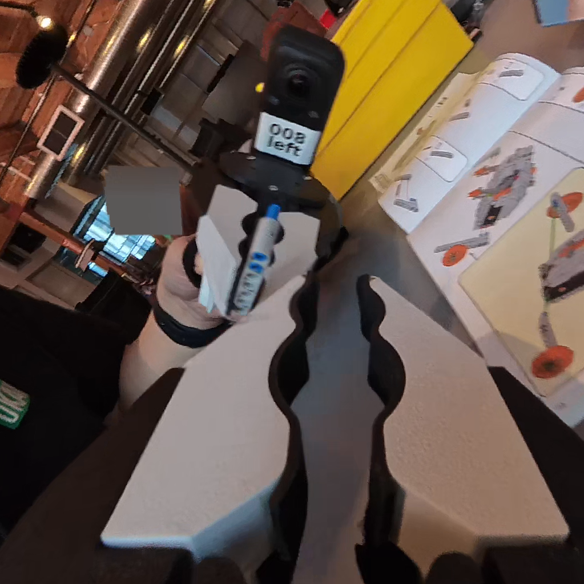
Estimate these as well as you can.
Which of point (386, 502) and point (528, 39) is at the greater distance from the camera? point (528, 39)
Tell me if point (21, 401) is nearer to the camera than 10 centimeters. no
How far does point (192, 459) lie from the point of view of this shot? Report lengths in centimeters. 7.6 centimeters
So which is further, point (367, 322) or point (447, 56)? point (447, 56)
Is point (254, 563) in excess of 5 centimeters from the lens? yes
how far point (386, 502) from point (254, 563)
Report lengths in centimeters. 2.4 centimeters
